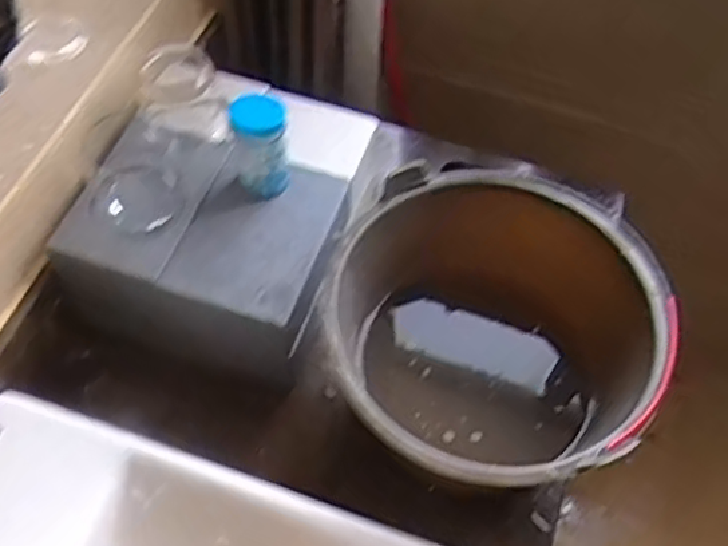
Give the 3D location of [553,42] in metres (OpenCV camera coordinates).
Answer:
(0.250, -0.305, 1.038)

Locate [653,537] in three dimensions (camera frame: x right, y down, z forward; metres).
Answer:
(0.498, 0.454, 1.347)

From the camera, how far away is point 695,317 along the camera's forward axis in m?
1.339

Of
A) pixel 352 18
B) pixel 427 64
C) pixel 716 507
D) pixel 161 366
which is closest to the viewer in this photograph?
pixel 161 366

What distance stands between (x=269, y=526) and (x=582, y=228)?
0.350 metres

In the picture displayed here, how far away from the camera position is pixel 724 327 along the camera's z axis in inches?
52.15

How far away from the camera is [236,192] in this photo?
73.9 cm

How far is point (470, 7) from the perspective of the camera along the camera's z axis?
1.049 metres

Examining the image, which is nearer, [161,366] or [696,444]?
[161,366]

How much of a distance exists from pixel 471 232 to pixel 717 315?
0.753 m

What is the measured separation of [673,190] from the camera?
3.911 feet

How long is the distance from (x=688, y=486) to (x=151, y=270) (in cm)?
112.3

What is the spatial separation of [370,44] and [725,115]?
0.490 meters

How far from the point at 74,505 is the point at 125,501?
0.122 ft

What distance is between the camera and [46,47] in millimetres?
729

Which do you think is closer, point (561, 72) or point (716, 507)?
point (561, 72)

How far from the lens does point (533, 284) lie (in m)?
0.758

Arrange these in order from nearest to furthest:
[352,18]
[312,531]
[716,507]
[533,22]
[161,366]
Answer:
[312,531], [161,366], [352,18], [533,22], [716,507]

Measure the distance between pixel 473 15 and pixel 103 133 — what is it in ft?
1.802

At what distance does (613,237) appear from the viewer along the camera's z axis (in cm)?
65.7

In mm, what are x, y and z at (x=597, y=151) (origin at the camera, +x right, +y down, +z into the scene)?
(347, -180, 1165)

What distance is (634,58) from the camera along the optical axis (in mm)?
1014

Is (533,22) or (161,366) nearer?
(161,366)
